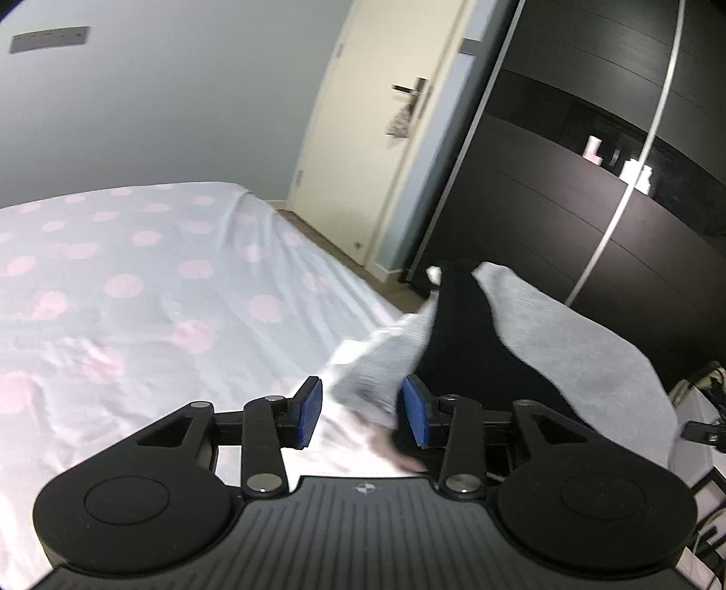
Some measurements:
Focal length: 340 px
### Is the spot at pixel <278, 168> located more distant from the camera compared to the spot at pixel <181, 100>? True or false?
true

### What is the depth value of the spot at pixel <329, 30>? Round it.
1.5 m

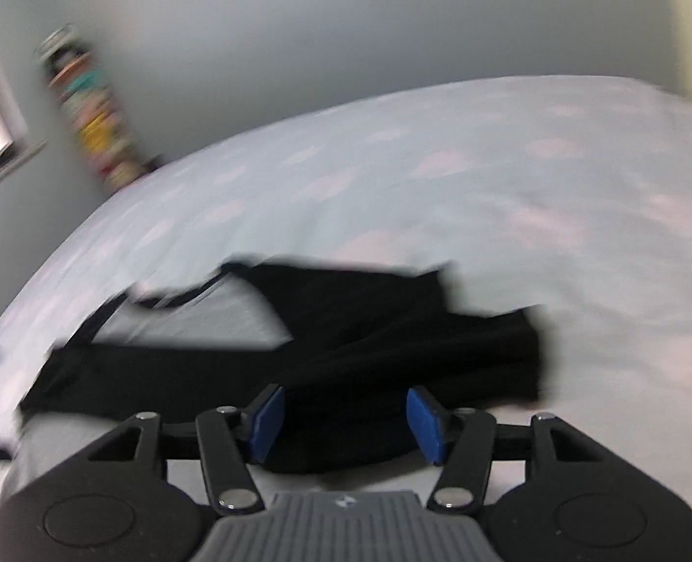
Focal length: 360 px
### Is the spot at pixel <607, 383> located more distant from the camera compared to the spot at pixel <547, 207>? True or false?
false

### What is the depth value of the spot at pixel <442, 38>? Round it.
1.3 m

